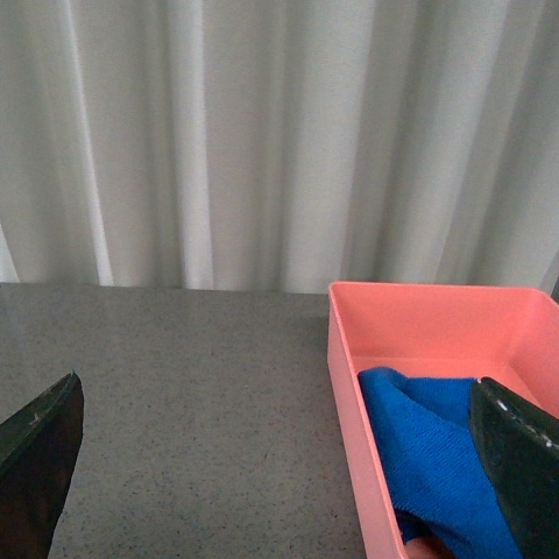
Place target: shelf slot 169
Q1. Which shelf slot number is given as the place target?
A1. Slot 169

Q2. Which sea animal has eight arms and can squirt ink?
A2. An octopus has eight arms and can squirt ink.

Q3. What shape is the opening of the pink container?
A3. Rectangular with rounded corners

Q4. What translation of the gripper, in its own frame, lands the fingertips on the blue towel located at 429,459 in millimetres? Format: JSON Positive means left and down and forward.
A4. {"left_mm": -135, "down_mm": 204, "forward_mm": 149}

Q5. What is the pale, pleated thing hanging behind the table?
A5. It is a light grey curtain.

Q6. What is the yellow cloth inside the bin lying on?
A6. The cloth is blue, not yellow; it lies on the bin's bottom.

